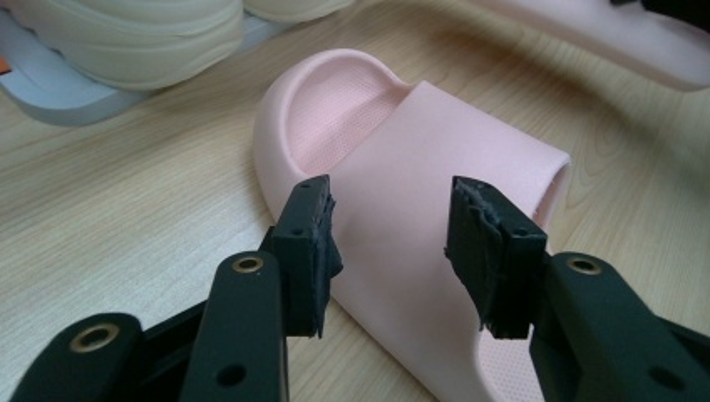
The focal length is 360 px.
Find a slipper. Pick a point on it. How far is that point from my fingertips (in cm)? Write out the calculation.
Where the fingertips would meet: at (387, 207), depth: about 11.2 cm
Slipper: at (355, 126), depth: about 19.7 cm
Forward = object depth - fingertip depth = 19.7 - 11.2 = 8.5 cm
Right of the fingertips: about -0.9 cm
Down from the fingertips: about -4.2 cm
Total distance = sqrt(forward^2 + right^2 + down^2) = sqrt(8.5^2 + (-0.9)^2 + (-4.2)^2) = 9.5 cm
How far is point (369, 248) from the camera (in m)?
0.143
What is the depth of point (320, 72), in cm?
17.8
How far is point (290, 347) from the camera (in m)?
0.155
